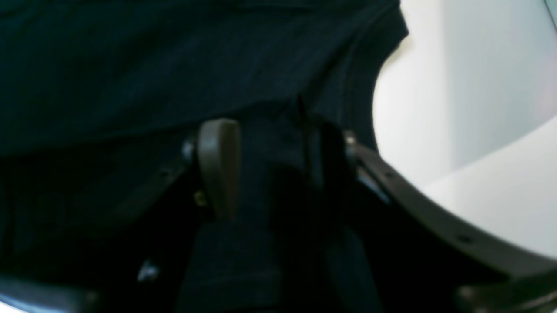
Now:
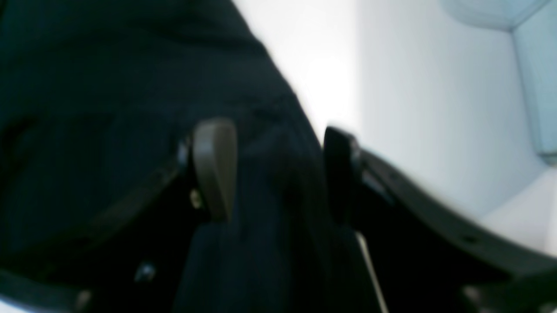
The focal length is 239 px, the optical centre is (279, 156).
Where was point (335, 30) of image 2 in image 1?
out of view
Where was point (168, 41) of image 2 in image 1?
out of view
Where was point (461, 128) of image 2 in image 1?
[532, 46]
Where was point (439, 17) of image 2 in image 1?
out of view
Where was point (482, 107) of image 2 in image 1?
[549, 31]
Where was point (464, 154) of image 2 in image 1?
[537, 66]
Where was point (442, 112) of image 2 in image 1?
[515, 32]
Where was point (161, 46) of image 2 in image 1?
out of view
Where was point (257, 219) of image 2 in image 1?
[363, 92]
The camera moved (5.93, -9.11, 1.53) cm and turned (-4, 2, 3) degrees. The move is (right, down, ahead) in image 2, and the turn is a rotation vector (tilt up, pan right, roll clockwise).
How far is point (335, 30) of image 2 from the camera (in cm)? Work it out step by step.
Match in image 1: out of view, so can't triangulate
Estimated depth ≈ 17.8 cm
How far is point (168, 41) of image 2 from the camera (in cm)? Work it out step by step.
Match in image 1: out of view, so can't triangulate
Estimated depth ≈ 15.2 cm
